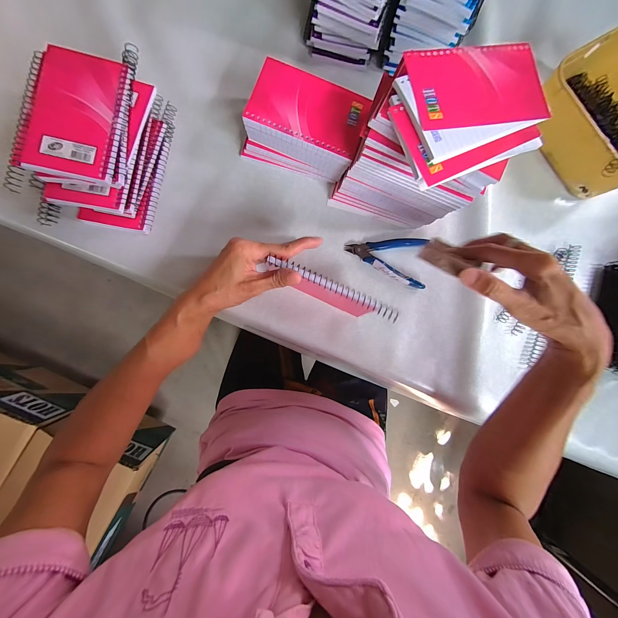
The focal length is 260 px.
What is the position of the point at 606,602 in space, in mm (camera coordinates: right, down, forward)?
(933, 919, 814)

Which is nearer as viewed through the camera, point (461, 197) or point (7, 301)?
point (461, 197)

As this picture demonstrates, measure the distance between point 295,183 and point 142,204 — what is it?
200mm

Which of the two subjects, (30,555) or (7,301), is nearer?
(30,555)

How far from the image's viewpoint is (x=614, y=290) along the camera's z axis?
0.376 m

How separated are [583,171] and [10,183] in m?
0.728

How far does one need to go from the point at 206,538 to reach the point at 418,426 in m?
1.251

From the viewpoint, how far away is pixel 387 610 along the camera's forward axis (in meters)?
0.134

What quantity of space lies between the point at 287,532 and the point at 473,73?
42.6cm

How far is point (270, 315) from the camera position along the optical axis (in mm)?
344

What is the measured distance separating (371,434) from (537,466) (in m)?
0.223

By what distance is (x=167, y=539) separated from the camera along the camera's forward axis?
188 millimetres

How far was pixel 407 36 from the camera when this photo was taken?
1.151 ft

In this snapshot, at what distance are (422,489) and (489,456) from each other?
115.0 cm

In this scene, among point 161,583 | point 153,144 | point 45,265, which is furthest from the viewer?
point 45,265

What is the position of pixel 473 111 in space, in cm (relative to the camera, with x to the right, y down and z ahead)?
(14.9, -17.8, 23.5)

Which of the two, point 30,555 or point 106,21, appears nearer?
point 30,555

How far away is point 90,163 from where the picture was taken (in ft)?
0.907

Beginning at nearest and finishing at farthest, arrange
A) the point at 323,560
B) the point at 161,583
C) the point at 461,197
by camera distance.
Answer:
the point at 161,583
the point at 323,560
the point at 461,197

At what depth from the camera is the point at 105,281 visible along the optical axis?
1.113 m

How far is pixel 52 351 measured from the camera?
1.123 m

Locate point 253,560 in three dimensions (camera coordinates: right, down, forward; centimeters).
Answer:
(-3.7, 16.8, 17.3)

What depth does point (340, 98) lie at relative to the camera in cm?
30.1
